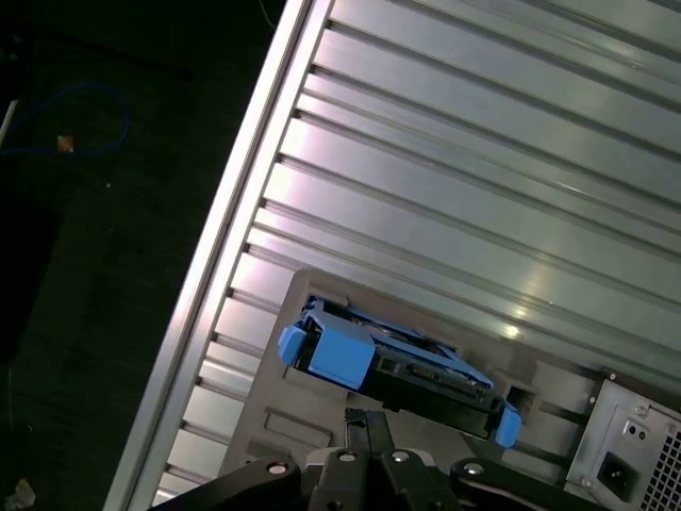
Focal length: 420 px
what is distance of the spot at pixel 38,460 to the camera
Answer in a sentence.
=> From the lens, the spot at pixel 38,460 is about 1175 mm away.
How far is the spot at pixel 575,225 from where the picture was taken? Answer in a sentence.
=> In this image, the depth of the spot at pixel 575,225 is roughly 354 mm.
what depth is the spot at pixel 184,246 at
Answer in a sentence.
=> The range from the camera to the spot at pixel 184,246 is 1156 mm.
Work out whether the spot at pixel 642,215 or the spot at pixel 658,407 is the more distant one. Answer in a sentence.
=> In terms of distance to the camera, between the spot at pixel 642,215 and the spot at pixel 658,407 the larger belongs to the spot at pixel 642,215.
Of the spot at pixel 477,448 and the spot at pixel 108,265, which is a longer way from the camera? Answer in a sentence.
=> Between the spot at pixel 477,448 and the spot at pixel 108,265, the object deeper in the scene is the spot at pixel 108,265.
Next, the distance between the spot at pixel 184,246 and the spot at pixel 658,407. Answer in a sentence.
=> Measured in 3D, the distance from the spot at pixel 184,246 to the spot at pixel 658,407 is 1088 mm.
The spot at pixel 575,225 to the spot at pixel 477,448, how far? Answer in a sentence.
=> Going straight from the spot at pixel 575,225 to the spot at pixel 477,448 covers 205 mm.
